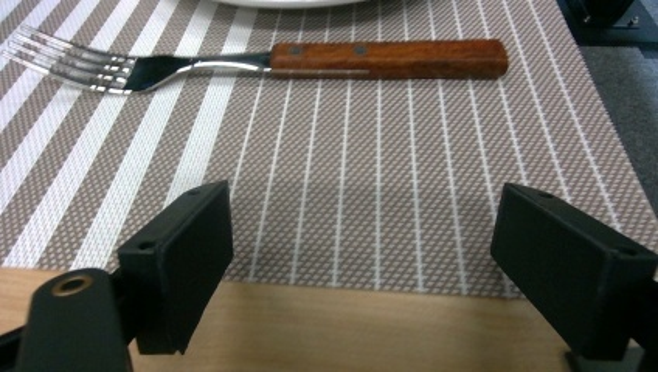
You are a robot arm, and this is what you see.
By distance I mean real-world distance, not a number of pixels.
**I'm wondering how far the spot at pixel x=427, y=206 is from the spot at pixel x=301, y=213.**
The distance is about 1.7in.

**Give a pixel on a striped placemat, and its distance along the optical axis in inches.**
x=365, y=192, 4.6in

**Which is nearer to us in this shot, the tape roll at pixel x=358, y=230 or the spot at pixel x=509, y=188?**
I don't see a tape roll.

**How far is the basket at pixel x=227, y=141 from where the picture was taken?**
The camera can't see the basket from here.

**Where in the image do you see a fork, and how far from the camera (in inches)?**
x=256, y=62, 5.8in

